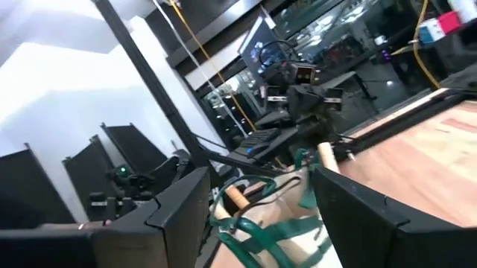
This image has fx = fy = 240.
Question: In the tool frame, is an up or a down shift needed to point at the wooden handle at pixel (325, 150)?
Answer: down

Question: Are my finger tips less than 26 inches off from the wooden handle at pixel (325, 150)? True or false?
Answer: true

